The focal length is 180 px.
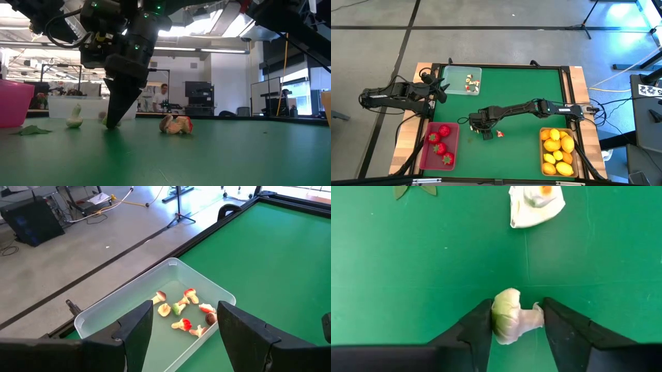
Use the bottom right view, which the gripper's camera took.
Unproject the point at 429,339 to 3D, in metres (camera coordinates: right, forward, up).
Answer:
(-0.045, 0.120, -0.040)

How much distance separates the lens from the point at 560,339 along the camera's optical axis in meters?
0.08

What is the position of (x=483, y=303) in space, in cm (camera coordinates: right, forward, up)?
(-0.7, 9.6, -1.3)

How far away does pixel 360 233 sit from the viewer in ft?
0.37

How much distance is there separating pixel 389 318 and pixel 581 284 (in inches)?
4.94

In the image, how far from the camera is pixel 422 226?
0.11 metres

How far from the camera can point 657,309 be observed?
112 millimetres

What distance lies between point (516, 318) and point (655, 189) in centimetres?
11.3

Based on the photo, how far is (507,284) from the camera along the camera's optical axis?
0.371 feet

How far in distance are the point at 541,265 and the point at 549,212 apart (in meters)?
0.03

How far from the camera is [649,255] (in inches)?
4.31

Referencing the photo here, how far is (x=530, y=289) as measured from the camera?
113mm

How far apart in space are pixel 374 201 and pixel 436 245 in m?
0.05

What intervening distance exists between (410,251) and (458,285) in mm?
37

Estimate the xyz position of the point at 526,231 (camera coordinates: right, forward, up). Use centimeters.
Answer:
(1.8, 11.0, 2.9)

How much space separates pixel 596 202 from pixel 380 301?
150 millimetres

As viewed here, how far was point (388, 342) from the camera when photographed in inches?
4.74

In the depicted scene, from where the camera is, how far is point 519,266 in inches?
4.41
